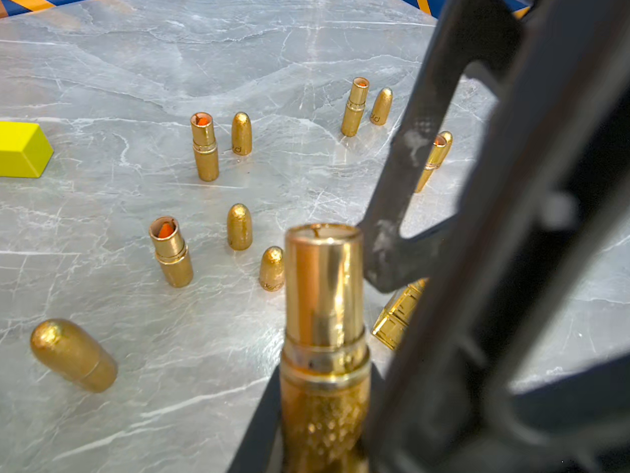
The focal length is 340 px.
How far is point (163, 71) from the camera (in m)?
0.38
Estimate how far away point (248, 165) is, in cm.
31.8
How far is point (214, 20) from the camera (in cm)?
46.5
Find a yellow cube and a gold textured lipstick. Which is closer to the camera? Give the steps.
Yellow cube: at (14, 146), depth ≈ 25.1 cm
Gold textured lipstick: at (325, 355), depth ≈ 6.5 cm
Comparison: 6.5 < 25.1
Answer: gold textured lipstick
